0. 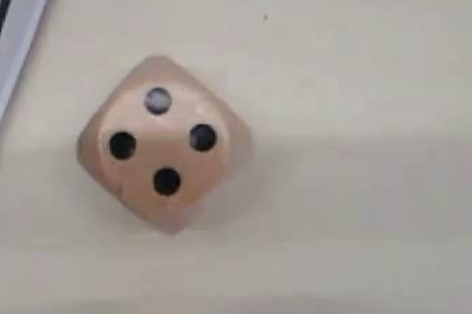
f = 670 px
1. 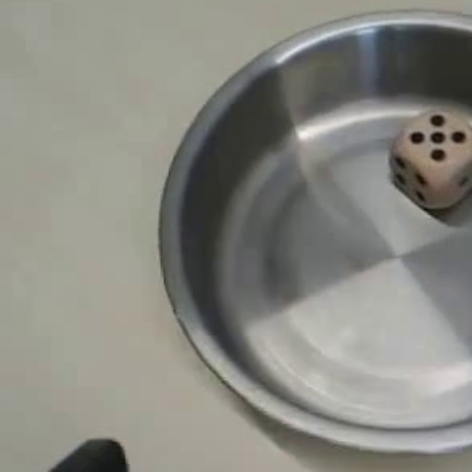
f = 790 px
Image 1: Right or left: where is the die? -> right
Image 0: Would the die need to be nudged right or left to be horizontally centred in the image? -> right
